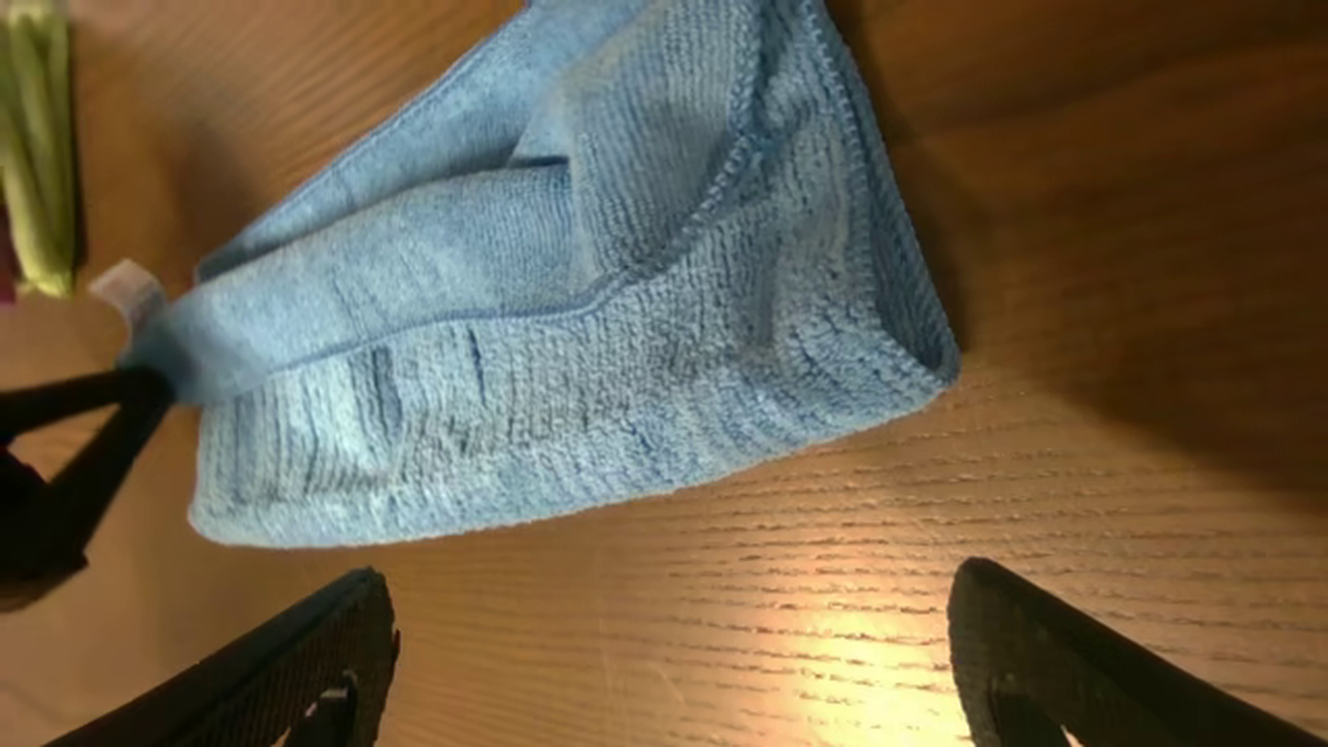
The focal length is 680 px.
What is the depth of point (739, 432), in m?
0.14
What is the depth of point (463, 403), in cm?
20.3
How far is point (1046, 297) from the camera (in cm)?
12.2
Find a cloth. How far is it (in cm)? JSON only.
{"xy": [633, 220], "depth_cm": 13.7}
